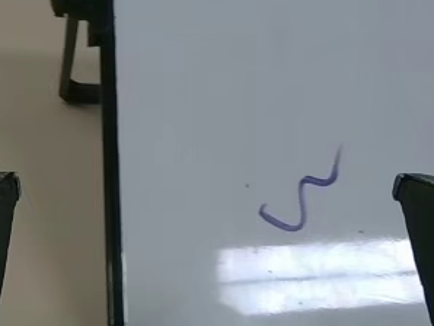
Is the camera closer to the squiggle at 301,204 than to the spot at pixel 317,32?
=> yes
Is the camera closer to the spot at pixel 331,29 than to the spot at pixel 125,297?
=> no
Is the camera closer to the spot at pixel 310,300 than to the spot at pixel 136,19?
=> yes
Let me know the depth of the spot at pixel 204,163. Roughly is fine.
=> 212 mm
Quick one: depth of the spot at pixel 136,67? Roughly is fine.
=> 222 mm
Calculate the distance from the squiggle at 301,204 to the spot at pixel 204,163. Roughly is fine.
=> 38 mm
